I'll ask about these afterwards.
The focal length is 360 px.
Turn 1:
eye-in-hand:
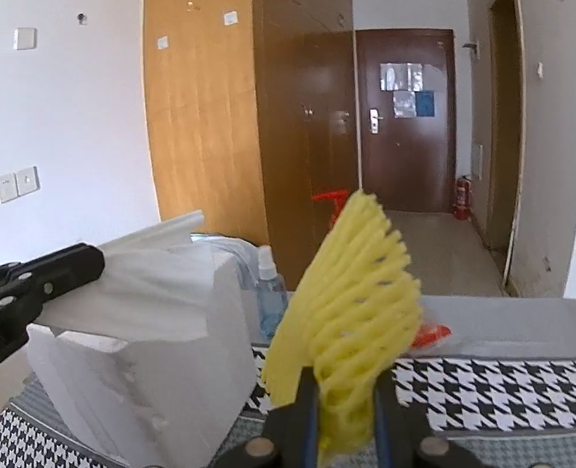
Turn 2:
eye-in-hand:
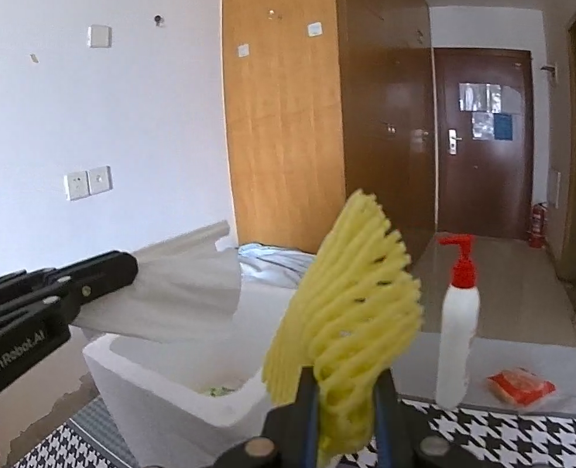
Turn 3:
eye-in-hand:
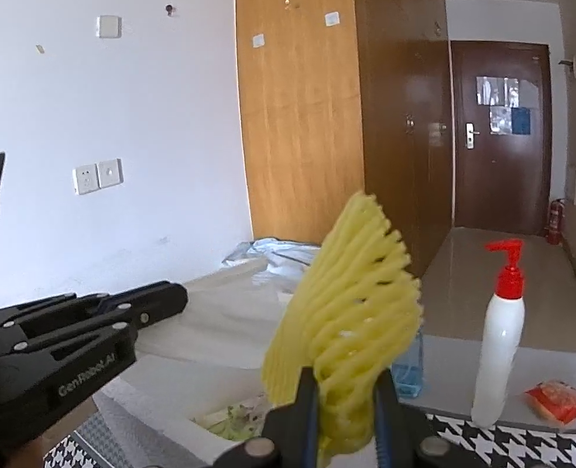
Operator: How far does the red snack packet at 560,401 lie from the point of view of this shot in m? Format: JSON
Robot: {"value_m": 0.260}
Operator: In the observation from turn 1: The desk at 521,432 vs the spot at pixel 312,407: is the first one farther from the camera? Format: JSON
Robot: {"value": true}
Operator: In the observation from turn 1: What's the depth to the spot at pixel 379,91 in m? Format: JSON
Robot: {"value_m": 3.368}
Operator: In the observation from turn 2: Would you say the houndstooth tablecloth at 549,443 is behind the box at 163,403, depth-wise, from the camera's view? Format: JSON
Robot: {"value": true}
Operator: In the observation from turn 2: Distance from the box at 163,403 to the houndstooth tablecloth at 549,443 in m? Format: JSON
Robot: {"value_m": 0.354}
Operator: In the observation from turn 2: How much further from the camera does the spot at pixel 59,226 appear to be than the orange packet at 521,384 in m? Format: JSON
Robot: {"value_m": 0.648}
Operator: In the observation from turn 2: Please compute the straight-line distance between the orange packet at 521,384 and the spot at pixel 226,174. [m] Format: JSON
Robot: {"value_m": 1.489}
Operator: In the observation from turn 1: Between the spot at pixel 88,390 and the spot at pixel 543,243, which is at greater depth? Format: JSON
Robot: {"value": "spot at pixel 543,243"}
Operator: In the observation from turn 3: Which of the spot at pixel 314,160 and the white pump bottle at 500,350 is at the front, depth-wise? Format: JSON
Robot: {"value": "white pump bottle at 500,350"}
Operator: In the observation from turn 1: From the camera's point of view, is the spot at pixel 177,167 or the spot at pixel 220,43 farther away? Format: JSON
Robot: {"value": "spot at pixel 177,167"}
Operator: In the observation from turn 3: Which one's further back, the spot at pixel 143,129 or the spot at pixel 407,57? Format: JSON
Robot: {"value": "spot at pixel 407,57"}
